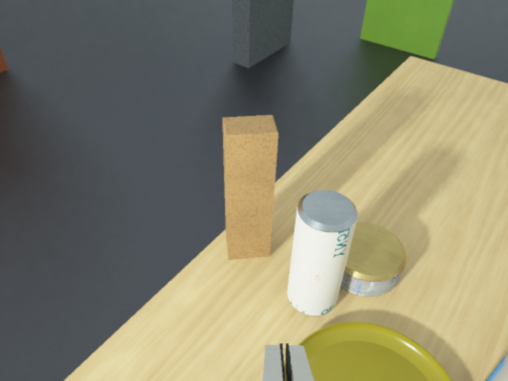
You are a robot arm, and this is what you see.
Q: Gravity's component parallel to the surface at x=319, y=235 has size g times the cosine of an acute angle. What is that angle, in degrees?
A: Around 1 degree
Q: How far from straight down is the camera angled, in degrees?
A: Around 48 degrees
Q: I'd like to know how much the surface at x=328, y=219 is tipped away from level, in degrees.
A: Around 1 degree
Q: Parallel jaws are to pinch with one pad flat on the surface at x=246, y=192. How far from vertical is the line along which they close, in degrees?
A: Around 90 degrees
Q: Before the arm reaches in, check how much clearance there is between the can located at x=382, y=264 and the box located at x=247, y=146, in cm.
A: Around 6cm
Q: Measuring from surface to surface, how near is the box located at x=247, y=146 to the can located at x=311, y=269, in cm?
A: Around 4cm
